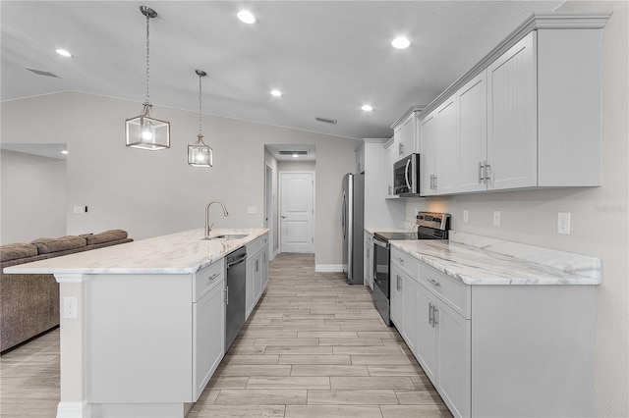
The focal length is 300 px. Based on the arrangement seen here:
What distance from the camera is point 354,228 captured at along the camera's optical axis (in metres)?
4.79

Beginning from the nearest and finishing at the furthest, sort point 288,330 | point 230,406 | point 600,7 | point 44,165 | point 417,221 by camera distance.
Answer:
1. point 600,7
2. point 230,406
3. point 288,330
4. point 417,221
5. point 44,165

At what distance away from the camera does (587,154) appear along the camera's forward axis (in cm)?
150

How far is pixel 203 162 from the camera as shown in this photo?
11.4 ft

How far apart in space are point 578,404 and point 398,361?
115 centimetres

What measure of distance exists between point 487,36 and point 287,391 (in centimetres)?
280

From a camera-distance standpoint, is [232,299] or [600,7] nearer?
[600,7]

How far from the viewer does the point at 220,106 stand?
484cm

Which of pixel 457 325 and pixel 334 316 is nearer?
pixel 457 325

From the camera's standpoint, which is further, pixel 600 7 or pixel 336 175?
pixel 336 175

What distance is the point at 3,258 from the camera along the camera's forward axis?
2482mm

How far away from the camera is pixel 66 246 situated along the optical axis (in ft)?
9.68

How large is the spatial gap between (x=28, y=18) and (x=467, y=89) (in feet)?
13.8

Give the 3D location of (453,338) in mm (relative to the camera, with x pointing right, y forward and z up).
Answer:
(763, 1660, -709)

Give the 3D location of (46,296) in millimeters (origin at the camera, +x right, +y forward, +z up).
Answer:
(-2534, 2861, -832)

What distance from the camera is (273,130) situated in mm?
5465

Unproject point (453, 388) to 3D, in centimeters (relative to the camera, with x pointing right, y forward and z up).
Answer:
(76, 165, -98)

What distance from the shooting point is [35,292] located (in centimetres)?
275

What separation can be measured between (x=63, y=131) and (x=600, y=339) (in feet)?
23.7

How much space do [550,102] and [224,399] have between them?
2.53 metres

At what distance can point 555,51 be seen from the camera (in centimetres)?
148

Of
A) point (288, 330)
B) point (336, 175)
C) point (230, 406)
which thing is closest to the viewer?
point (230, 406)

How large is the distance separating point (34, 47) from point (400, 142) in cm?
452
